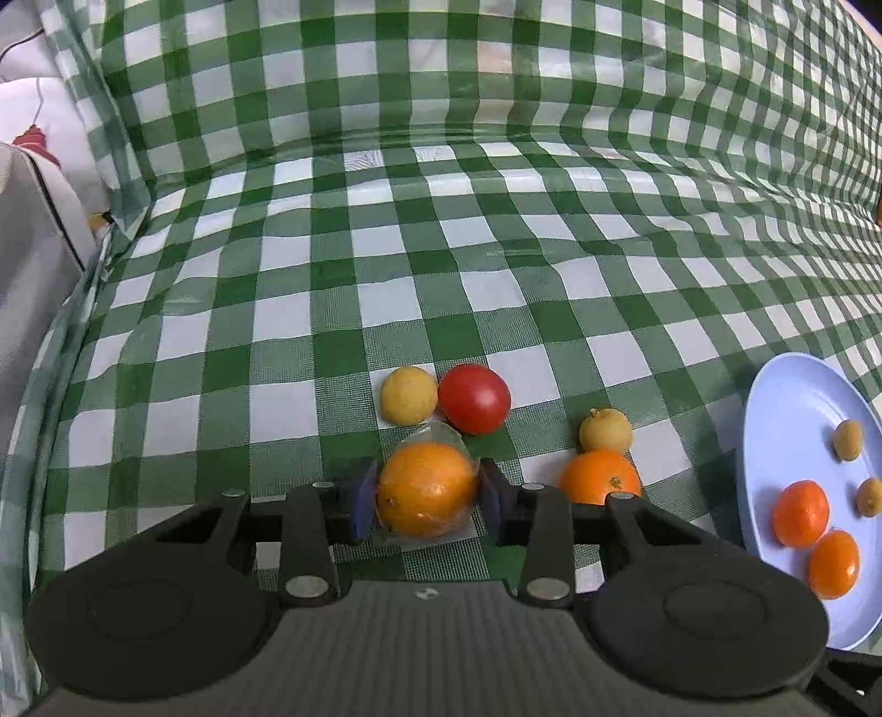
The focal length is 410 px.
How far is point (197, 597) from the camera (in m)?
0.051
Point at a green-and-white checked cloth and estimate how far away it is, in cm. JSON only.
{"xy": [607, 202], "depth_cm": 30.3}
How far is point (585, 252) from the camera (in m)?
0.264
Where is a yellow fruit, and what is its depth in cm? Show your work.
Location: (408, 391)
Opposite edges: (408, 365), (408, 424)
Size in the image = 424 - 365 = 59 px
True size ≈ 2.7 cm
Depth = focal length × true size / size in the image = 410 × 2.7 / 59 = 18.8 cm
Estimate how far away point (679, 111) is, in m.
0.344
